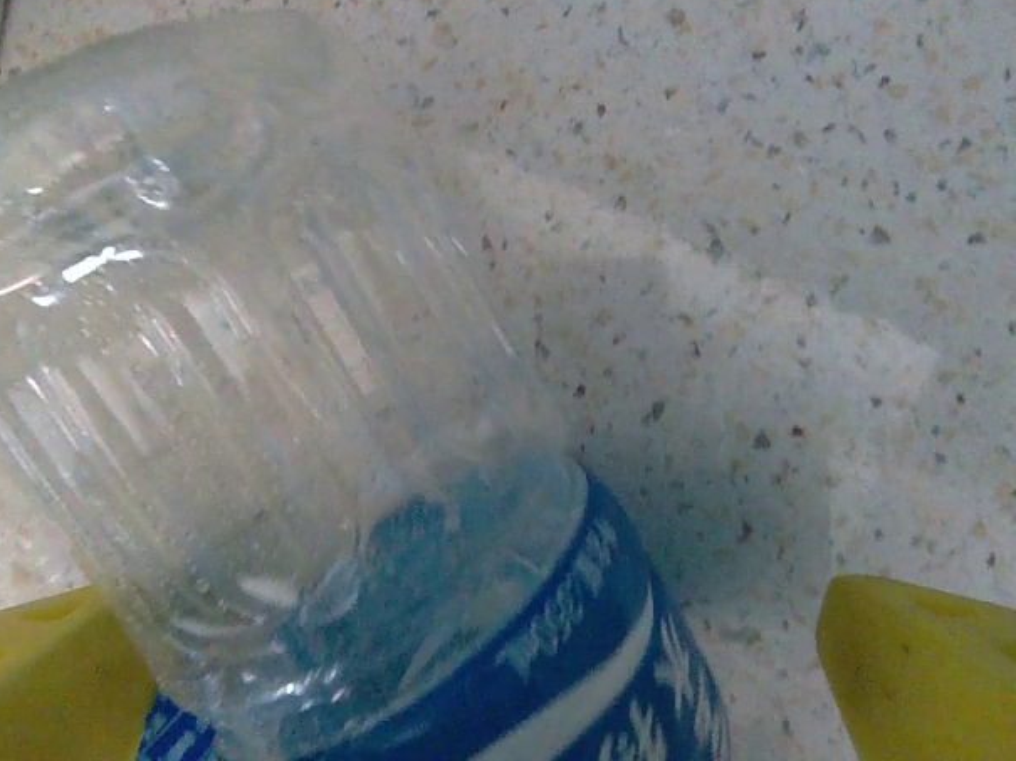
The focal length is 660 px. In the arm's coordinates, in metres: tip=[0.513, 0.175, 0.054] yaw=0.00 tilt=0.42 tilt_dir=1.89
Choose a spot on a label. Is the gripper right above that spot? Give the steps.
Label: at (597, 676)
Where the gripper would land: (490, 608)
Error right in the picture ≈ 0.015 m
Error up in the picture ≈ -0.003 m
Picture right, in the arm's axes = (cos(yaw), sin(yaw)) = (cos(0.00), sin(0.00)) = (1.000, 0.000)
Picture up, in the arm's axes = (-sin(yaw), cos(yaw)) = (0.000, 1.000)
Move = error right × picture right + error up × picture up = 0.015 × (1.000, 0.000) + (-0.003) × (0.000, 1.000) = (0.015, -0.003) m
New position = tip + move = (0.513, 0.175) + (0.015, -0.003) = (0.528, 0.172) m
Distance to move = √(0.015² + (-0.003)²) = 0.015 m
Lined up (within 0.02 m)? 0.015 < 0.02, so yes
